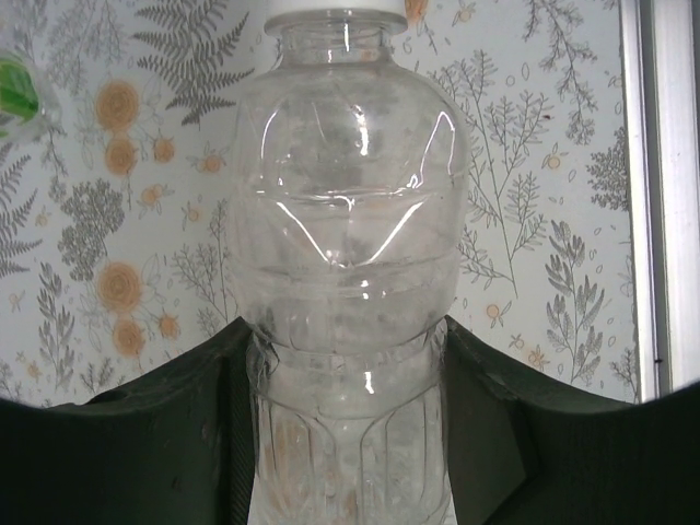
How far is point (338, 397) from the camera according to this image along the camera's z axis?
9.1cm

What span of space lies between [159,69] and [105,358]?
0.238 metres

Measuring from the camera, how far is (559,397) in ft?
0.237

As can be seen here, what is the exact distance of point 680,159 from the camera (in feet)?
0.887

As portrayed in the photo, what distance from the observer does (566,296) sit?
284 millimetres

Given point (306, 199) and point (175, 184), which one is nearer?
point (306, 199)

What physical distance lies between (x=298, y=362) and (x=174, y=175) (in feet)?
0.944

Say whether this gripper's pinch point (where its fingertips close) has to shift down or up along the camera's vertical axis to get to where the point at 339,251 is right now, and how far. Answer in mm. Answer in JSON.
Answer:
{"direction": "up", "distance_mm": 21}

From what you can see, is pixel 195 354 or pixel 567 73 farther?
pixel 567 73

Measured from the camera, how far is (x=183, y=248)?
1.101 ft

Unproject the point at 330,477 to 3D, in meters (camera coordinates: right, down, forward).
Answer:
(-0.003, 0.049, 0.097)

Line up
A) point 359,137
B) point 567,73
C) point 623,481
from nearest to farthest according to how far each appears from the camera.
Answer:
point 623,481, point 359,137, point 567,73

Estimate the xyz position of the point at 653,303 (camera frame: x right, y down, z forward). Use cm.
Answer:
(20.0, 2.6, 27.5)

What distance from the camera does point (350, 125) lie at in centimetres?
8.4

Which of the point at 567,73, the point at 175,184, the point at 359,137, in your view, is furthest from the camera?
the point at 175,184

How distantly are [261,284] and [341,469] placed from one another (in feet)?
0.149

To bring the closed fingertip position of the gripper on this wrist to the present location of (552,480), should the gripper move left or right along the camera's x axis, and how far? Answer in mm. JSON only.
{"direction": "right", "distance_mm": 26}

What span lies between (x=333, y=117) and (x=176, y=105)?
0.297 metres

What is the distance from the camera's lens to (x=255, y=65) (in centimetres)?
32.2

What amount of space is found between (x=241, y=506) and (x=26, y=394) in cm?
36.3

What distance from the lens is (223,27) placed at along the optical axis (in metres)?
0.326

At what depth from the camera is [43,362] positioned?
36.2 centimetres

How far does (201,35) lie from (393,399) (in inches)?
13.25

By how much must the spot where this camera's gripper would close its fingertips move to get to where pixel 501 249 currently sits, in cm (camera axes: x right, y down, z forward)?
(10.5, -2.8, 14.2)

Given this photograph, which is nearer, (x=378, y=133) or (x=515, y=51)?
(x=378, y=133)

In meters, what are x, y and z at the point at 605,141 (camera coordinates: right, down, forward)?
(0.170, -0.080, 0.278)

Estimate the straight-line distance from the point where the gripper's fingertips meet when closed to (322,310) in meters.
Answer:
0.063
